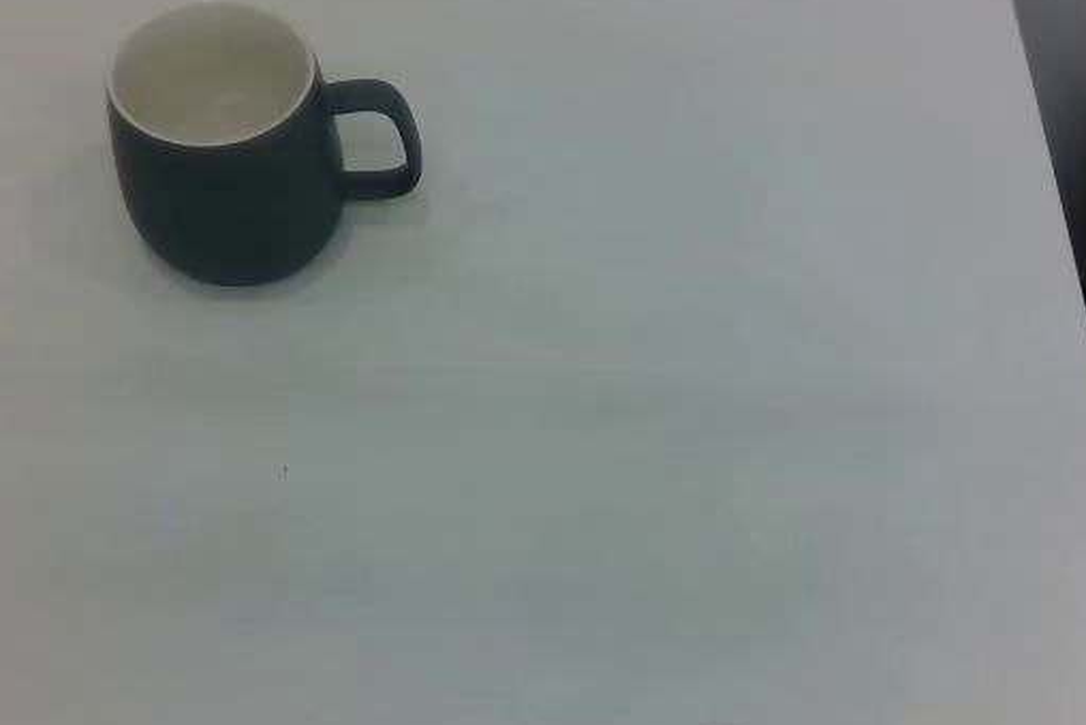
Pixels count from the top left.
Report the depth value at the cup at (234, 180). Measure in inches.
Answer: 19.9 inches
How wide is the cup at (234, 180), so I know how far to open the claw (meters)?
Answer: 0.098 meters
